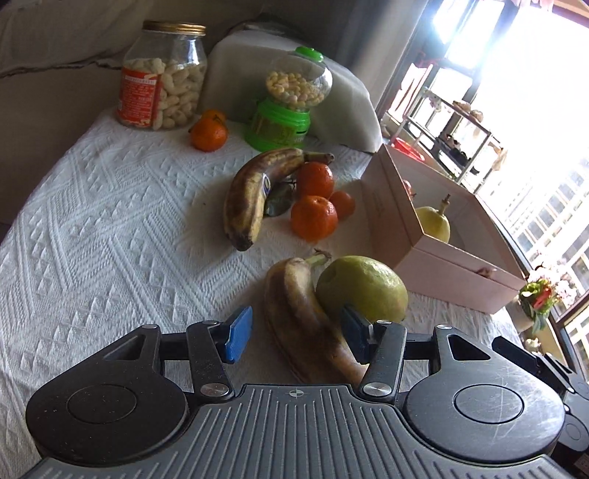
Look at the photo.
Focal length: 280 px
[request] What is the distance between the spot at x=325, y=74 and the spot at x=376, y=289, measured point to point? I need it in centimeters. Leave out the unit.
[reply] 27.5
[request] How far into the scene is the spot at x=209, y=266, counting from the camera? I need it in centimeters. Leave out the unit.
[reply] 19.5
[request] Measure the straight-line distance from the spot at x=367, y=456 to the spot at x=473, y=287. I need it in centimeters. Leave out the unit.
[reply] 27.2
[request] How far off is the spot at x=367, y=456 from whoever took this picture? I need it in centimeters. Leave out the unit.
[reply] 4.1
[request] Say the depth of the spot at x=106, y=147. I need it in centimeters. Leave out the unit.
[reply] 24.0
